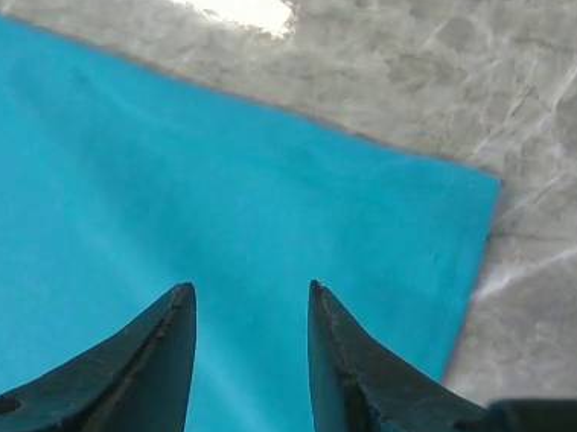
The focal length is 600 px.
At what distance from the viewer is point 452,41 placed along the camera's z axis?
0.707ft

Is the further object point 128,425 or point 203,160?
point 203,160

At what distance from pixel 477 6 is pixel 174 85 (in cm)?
11.8

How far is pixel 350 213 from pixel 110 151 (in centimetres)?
10.5

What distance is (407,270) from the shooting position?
0.23 metres

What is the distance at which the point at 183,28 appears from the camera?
0.779 feet

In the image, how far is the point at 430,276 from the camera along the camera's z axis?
23.0 centimetres

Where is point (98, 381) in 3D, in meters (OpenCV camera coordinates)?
(-0.027, 0.024, 0.085)

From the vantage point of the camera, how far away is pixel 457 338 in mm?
234

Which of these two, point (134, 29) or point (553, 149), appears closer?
point (553, 149)

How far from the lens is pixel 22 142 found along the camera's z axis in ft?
0.86

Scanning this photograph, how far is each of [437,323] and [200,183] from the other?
0.358 feet

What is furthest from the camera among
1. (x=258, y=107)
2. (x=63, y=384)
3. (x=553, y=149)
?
(x=258, y=107)

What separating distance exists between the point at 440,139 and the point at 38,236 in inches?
7.05

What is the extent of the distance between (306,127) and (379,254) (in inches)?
2.24

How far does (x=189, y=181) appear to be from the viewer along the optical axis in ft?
0.81

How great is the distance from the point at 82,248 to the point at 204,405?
3.46 inches

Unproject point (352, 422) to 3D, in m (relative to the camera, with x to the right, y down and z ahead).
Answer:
(0.008, 0.025, 0.073)

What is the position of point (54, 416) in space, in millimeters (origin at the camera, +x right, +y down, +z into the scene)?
(-27, 23, 68)

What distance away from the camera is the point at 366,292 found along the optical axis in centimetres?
23.7

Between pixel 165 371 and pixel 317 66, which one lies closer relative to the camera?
pixel 165 371

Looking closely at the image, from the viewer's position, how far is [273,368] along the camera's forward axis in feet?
0.82

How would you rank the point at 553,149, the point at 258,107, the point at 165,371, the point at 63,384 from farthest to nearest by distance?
the point at 258,107 → the point at 553,149 → the point at 165,371 → the point at 63,384
